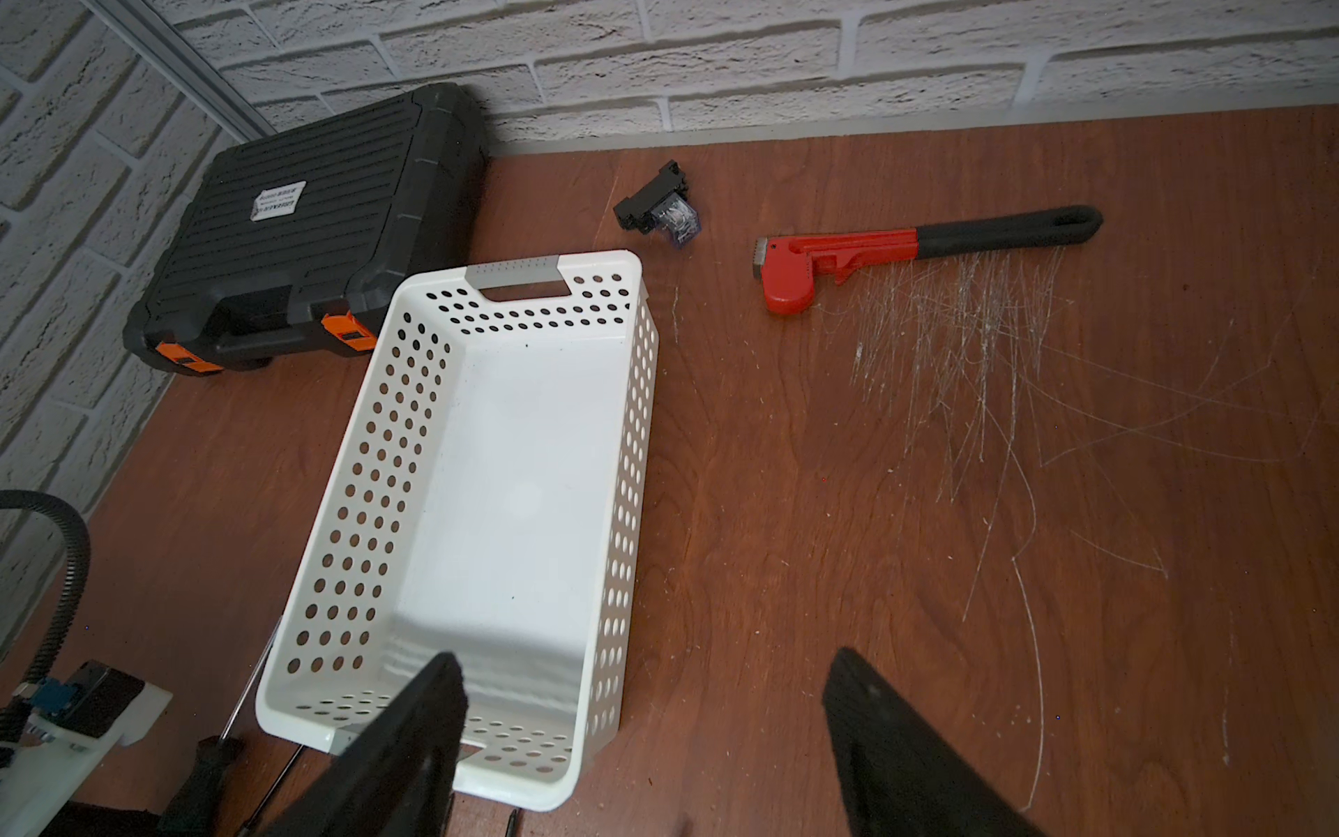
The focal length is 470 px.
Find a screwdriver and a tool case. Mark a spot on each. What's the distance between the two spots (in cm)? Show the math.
Screwdriver: at (202, 782), depth ≈ 33.6 cm
Tool case: at (337, 207), depth ≈ 46.4 cm
Difference in the image plane ≈ 43.8 cm
Depth difference = 46.4 − 33.6 = 12.8 cm
Straight-line distance = √(difference in the image plane² + depth difference²) = √(43.8² + 12.8²) = 45.6 cm
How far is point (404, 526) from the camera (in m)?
0.39
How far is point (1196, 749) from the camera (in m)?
0.22
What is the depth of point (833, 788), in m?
0.25
